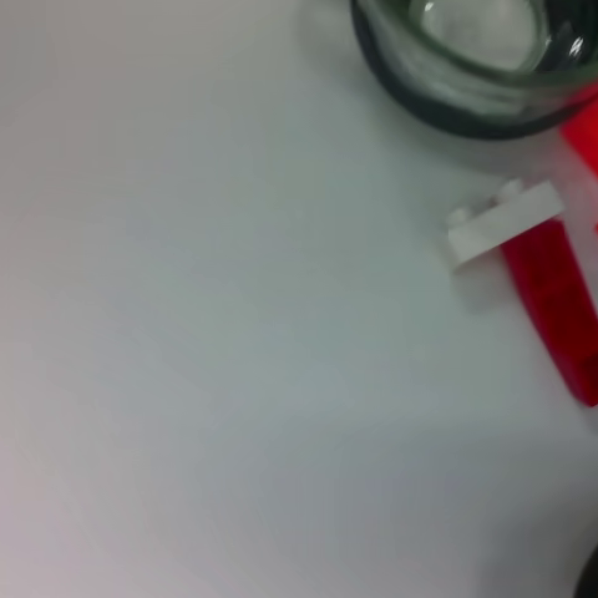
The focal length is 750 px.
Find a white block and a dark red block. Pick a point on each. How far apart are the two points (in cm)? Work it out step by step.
White block: pixel (505, 223), depth ~ 20.9 cm
Dark red block: pixel (571, 310), depth ~ 20.4 cm
Offset across the image ~ 2.9 cm
Depth offset = 20.9 - 20.4 = 0.5 cm
Distance = sqrt(offset across the image**2 + depth offset**2) = sqrt(2.9**2 + 0.5**2) = 2.9 cm
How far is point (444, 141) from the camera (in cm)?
21.6
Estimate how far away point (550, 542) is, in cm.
20.7
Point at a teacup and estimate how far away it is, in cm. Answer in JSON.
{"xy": [516, 51], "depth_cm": 22.0}
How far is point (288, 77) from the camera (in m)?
0.21
